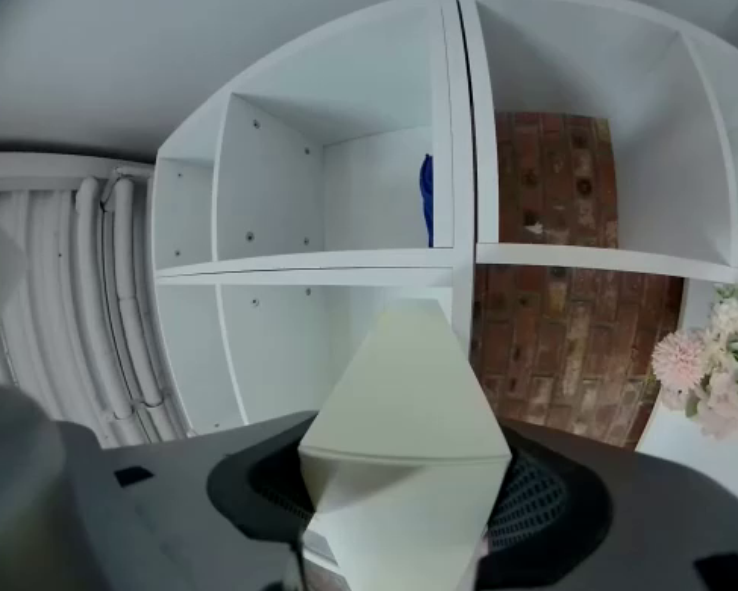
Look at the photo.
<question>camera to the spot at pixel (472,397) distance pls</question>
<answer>Approximately 0.080 m</answer>
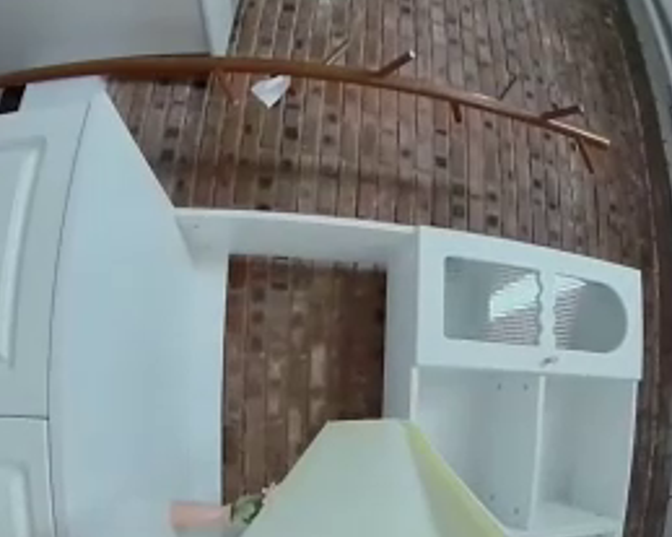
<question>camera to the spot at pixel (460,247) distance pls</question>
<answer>Approximately 0.858 m</answer>
